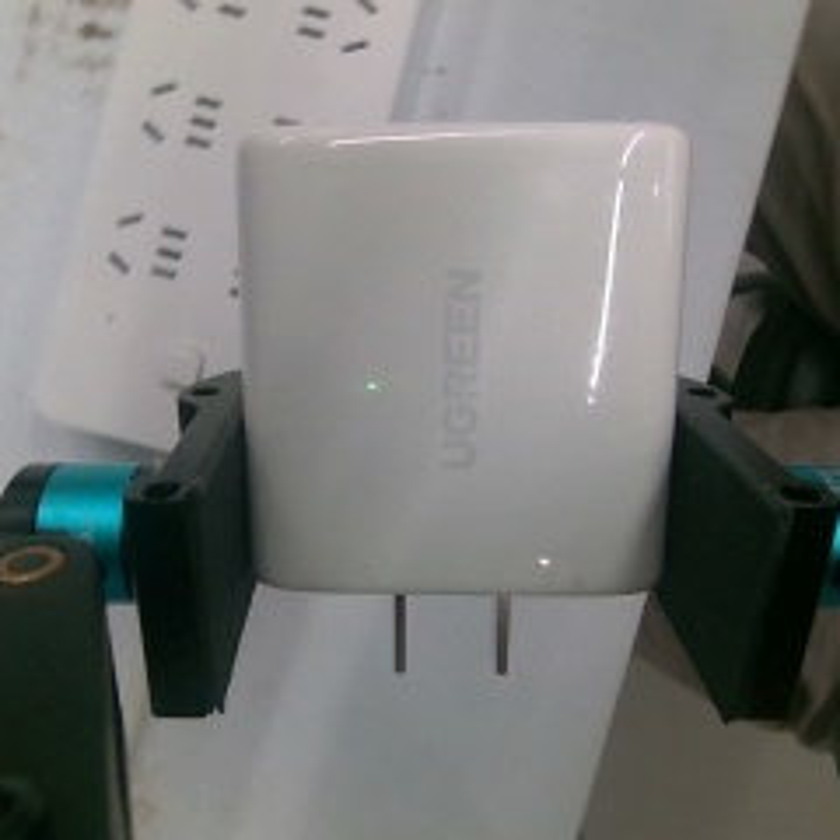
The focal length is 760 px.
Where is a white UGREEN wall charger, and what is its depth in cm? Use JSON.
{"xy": [463, 253], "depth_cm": 8.4}
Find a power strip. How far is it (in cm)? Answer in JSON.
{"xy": [246, 64], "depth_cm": 23.4}
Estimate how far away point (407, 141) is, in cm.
8.1
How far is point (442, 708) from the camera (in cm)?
27.2
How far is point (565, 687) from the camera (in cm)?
27.3
